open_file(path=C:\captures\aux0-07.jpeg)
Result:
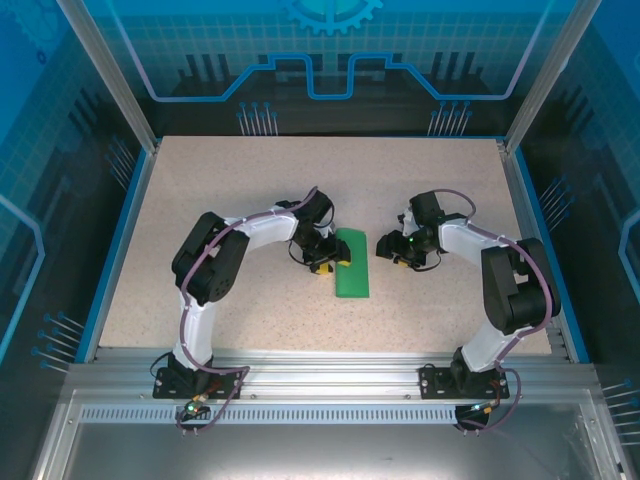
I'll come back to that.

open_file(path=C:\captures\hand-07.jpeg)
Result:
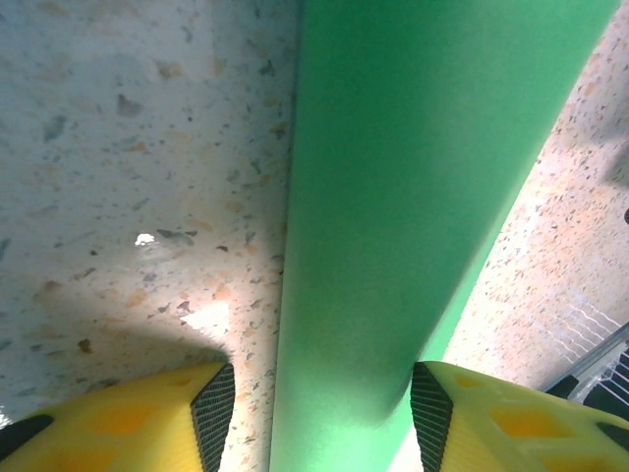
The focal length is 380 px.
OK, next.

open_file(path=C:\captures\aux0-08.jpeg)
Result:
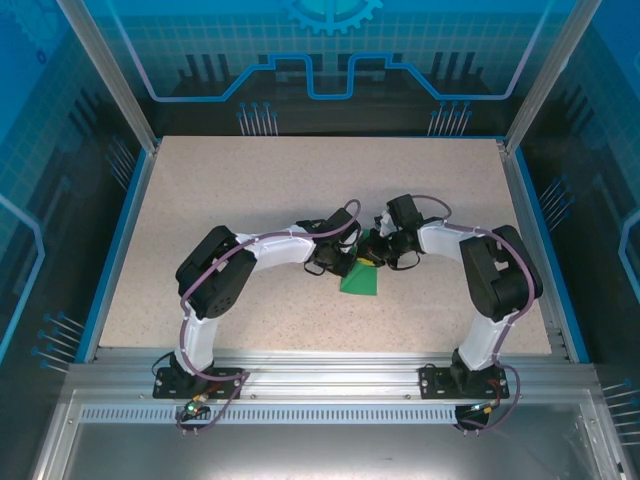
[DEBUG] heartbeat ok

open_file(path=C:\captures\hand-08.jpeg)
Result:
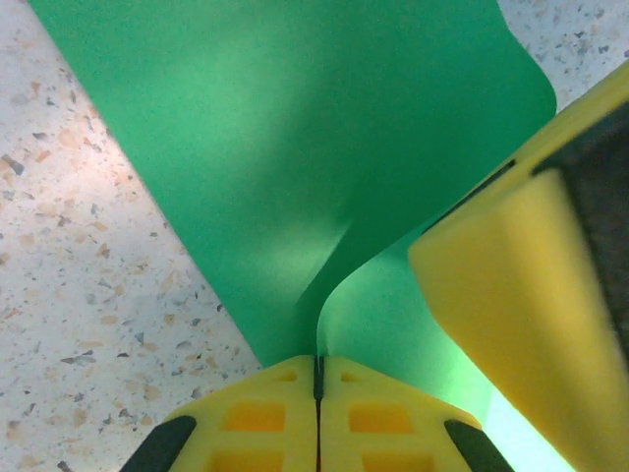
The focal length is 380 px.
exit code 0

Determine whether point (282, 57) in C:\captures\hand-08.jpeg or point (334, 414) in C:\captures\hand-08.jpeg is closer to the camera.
point (334, 414) in C:\captures\hand-08.jpeg
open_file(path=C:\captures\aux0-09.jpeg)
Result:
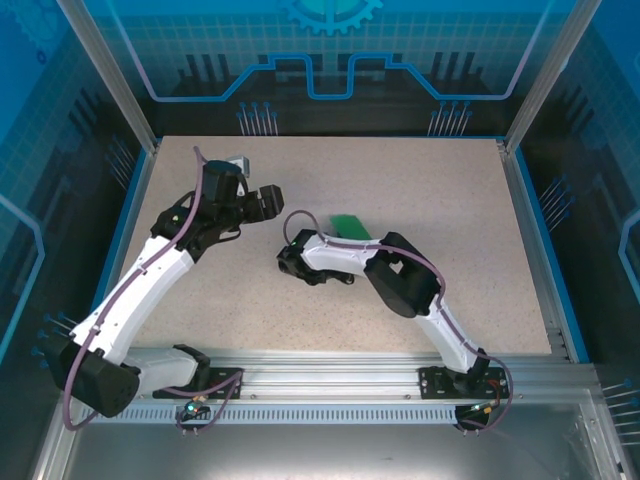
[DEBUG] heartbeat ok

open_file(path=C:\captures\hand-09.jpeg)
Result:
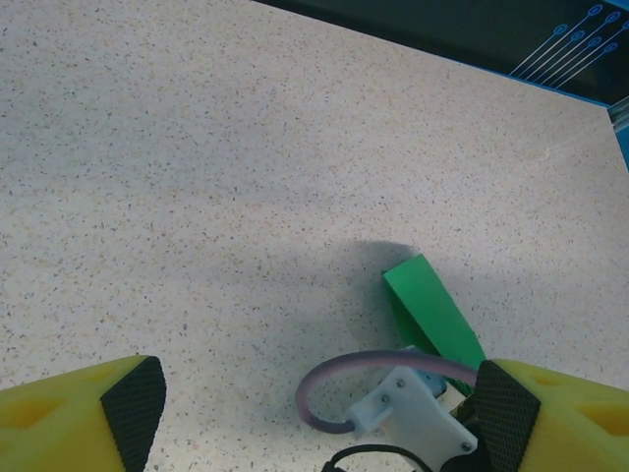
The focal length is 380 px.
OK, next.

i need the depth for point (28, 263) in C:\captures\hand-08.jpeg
~8.1 cm
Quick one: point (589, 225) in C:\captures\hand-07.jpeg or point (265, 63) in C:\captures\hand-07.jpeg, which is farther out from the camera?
point (589, 225) in C:\captures\hand-07.jpeg
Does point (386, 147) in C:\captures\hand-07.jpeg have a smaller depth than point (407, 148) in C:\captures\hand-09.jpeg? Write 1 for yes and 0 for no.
1
